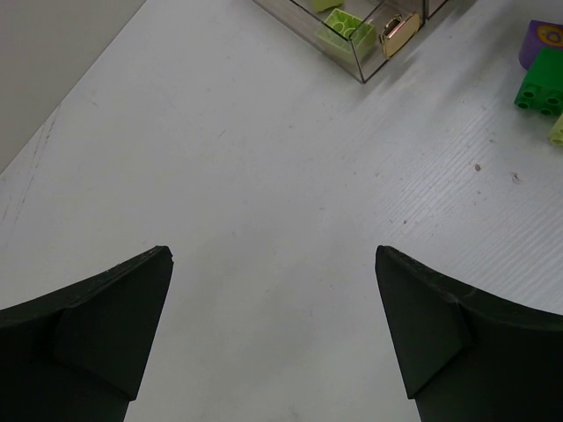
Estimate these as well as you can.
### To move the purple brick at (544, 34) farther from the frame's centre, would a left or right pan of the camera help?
Left.

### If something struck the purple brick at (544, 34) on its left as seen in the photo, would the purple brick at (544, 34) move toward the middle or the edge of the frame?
The edge.

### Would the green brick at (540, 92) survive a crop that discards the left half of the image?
Yes.

